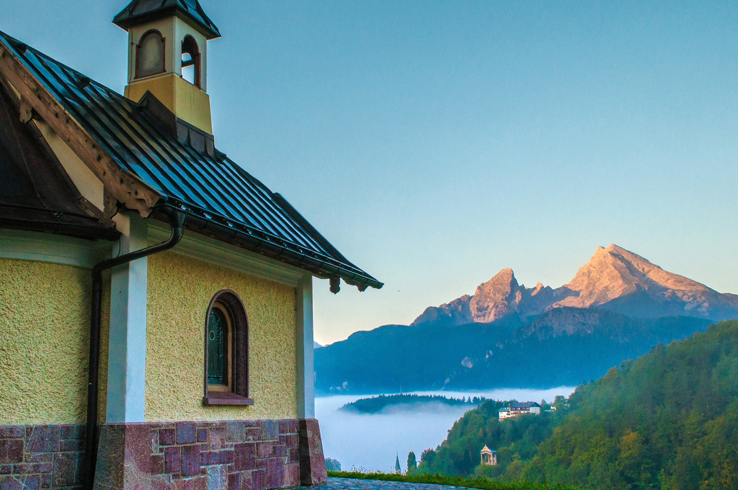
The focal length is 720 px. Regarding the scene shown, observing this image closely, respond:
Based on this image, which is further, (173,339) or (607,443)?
(607,443)

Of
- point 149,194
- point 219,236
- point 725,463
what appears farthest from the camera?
point 725,463

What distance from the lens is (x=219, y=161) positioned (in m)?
12.4

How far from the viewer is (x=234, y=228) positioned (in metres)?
8.59

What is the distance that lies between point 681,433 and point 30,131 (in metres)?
80.9

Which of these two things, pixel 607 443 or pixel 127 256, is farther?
pixel 607 443

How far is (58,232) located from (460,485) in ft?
24.4

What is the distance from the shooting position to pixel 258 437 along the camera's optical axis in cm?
985

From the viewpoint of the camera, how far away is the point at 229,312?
9866mm

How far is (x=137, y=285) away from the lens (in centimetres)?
789

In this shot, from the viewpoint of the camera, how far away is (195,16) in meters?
12.5

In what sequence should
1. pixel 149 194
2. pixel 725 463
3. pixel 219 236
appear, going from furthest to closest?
pixel 725 463 > pixel 219 236 > pixel 149 194

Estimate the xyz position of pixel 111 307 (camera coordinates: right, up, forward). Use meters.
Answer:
(-2.86, -0.69, 7.79)

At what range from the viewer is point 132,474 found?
292 inches

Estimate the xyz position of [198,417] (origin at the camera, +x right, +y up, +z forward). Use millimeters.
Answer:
(-2097, -2120, 8714)

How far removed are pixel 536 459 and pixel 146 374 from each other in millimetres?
70170

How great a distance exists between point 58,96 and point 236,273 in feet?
10.7

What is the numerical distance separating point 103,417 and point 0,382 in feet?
3.78

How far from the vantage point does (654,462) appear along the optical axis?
7329 centimetres

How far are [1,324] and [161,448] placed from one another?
2.21 metres

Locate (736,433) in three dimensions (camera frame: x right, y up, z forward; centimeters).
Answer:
(3531, -1825, 7251)

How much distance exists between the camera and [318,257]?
34.9 ft

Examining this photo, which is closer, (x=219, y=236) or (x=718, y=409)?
(x=219, y=236)
